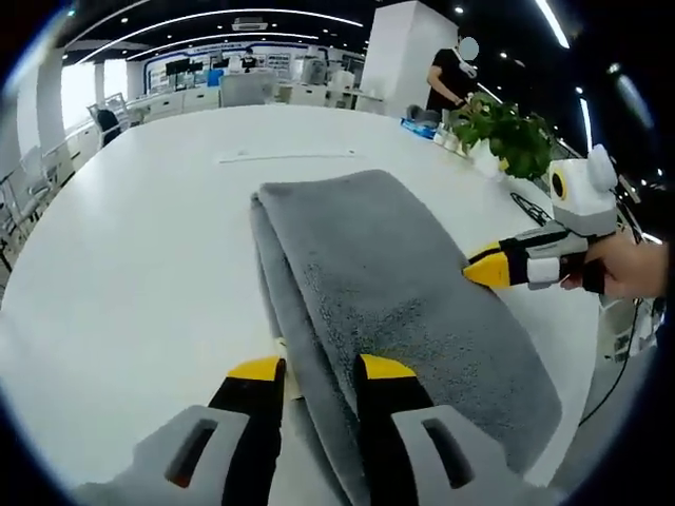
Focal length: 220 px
Operator: Please tell me the depth of the surface at (x=244, y=97) as seen from the camera. Give it in cm. Number only.
Robot: 161.5
Operator: Estimate, in the real 3D scene, the distance from the surface at (x=230, y=363) to the surface at (x=444, y=327). Give it in cm. Number only.
Robot: 14.2
Operator: Pick the nearer of the surface at (x=230, y=363) and the surface at (x=438, y=274).
Robot: surface at (x=230, y=363)
